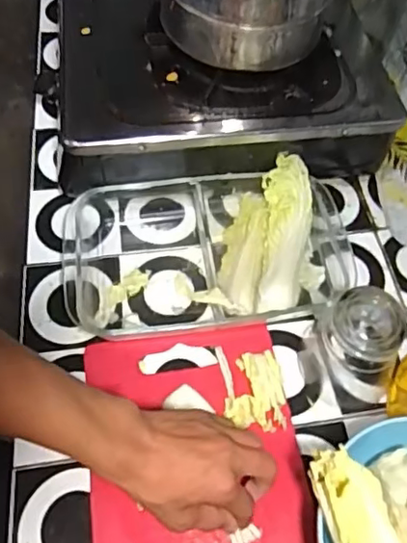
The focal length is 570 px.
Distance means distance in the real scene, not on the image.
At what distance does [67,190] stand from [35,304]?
137 mm

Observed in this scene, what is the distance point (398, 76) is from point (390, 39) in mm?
55

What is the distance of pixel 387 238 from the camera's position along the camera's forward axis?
0.662m

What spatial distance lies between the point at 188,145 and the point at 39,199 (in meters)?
0.202

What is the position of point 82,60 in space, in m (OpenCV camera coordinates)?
(-0.166, -0.294, 0.756)

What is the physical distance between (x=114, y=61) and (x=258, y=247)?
318mm

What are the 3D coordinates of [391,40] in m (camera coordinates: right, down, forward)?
(0.265, -0.328, 0.758)

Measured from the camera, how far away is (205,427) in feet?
1.517

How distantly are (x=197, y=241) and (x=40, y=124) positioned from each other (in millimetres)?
261

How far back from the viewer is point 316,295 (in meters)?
0.613

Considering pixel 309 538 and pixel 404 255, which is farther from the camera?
pixel 404 255

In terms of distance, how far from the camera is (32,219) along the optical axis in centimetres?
66.2

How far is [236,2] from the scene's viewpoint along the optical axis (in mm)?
500

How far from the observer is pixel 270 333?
0.605 meters

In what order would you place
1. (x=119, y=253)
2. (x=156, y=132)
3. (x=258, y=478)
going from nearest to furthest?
(x=258, y=478), (x=156, y=132), (x=119, y=253)

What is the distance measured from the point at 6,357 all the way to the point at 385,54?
65.9 centimetres

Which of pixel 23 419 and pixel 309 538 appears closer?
pixel 23 419

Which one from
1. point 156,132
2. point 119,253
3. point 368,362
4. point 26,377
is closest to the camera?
point 26,377

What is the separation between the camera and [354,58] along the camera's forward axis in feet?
2.478

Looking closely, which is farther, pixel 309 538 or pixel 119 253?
pixel 119 253

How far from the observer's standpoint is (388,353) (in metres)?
0.500

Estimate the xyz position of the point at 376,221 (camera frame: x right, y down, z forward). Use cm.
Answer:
(20.6, -6.3, 67.3)

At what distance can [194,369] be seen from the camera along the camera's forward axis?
0.577m
